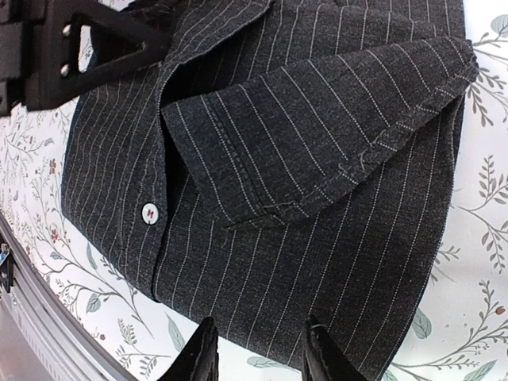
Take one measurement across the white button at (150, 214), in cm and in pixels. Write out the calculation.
Real span ≈ 1.2 cm
Opposite edges: (150, 203), (150, 224)
Apparent span = 224 - 203 = 21 px
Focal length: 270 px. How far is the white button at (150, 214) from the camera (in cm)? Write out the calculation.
Depth = focal length · real span / apparent span = 270 · 1.2 / 21 = 15.4 cm
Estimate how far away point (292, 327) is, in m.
0.124
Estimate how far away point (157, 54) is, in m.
0.139
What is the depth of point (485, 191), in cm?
10.7
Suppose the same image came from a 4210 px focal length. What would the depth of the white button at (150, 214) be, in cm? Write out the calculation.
Depth = focal length · real span / apparent span = 4210 · 1.2 / 21 = 240.6 cm
